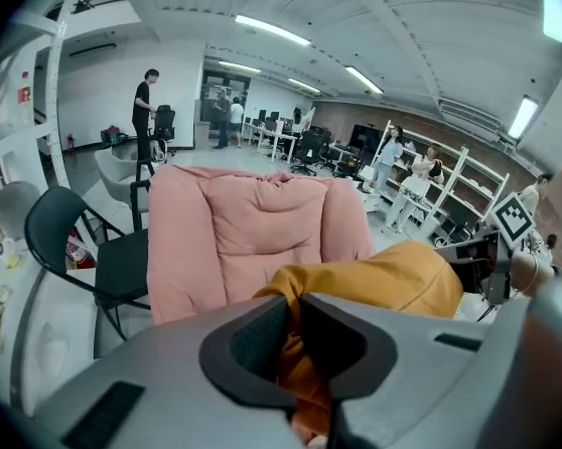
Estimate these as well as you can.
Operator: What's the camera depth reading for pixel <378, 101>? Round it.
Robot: 324 cm
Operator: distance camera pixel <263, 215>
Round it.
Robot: 41 cm
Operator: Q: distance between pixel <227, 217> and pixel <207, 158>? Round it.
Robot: 355 cm
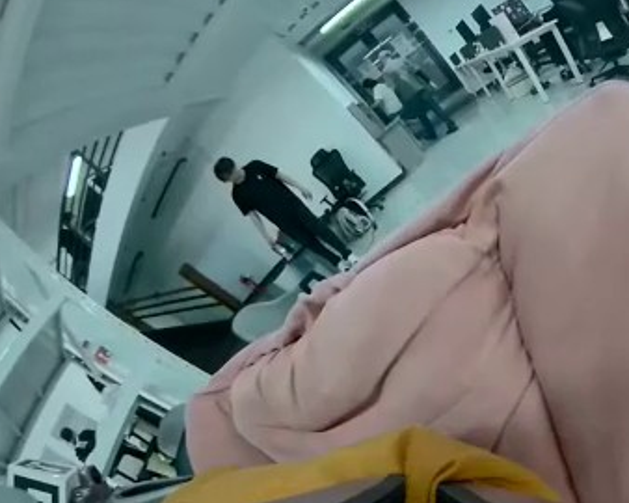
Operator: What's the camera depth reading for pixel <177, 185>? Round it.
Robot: 467 cm
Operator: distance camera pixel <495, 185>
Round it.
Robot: 15 cm
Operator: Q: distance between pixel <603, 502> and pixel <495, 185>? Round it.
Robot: 23 cm
